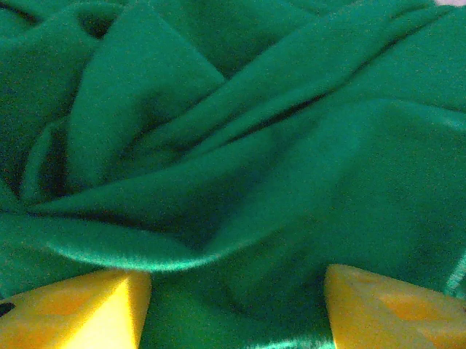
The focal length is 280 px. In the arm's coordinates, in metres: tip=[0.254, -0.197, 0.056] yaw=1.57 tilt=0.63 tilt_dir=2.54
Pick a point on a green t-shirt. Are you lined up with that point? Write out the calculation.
Green t-shirt: at (228, 148)
Spot straight below the gripper: (236, 278)
Gap right in the image ≈ -0.003 m
Gap up in the image ≈ 0.043 m
Image right, in the arm's axes = (cos(yaw), sin(yaw)) = (cos(1.57), sin(1.57)) = (0.001, 1.000)
Image up, in the arm's axes = (-sin(yaw), cos(yaw)) = (-1.000, 0.001)
Move = gap right × image right + gap up × image up = -0.003 × (0.001, 1.000) + 0.043 × (-1.000, 0.001) = (-0.043, -0.003) m
Goal = tip + move = (0.254, -0.197) + (-0.043, -0.003) = (0.211, -0.200) m
Distance to move = √((-0.043)² + (-0.003)²) = 0.043 m
Lined up (within 0.02 m)? 0.043 ≥ 0.02, so no
